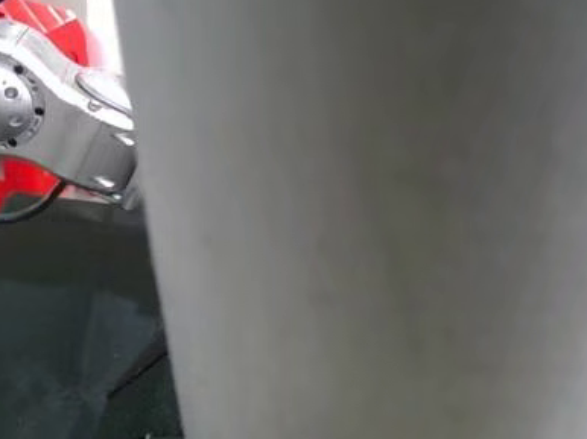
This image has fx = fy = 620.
> Can you tell how far the spot at pixel (x=326, y=242) is from the camera?
4.7 cm
> Can you see whether the spot at pixel (x=525, y=292) or the spot at pixel (x=20, y=107) is farther from the camera?
the spot at pixel (x=20, y=107)
> camera to the spot at pixel (x=99, y=108) distance pls
27.5 cm
> Where along the depth axis is the spot at pixel (x=446, y=310), counting from the camera?
4.7 cm
> Between the spot at pixel (x=99, y=108) and the spot at pixel (x=563, y=258), what's the distance?
25.9 cm
> Tell me how far into the scene the spot at pixel (x=105, y=334) sits, measured from the camera.
34.2 cm
> If you measured straight from the spot at pixel (x=105, y=334) to the spot at pixel (x=525, y=292) with a ruler, what would you get?
32.5 cm
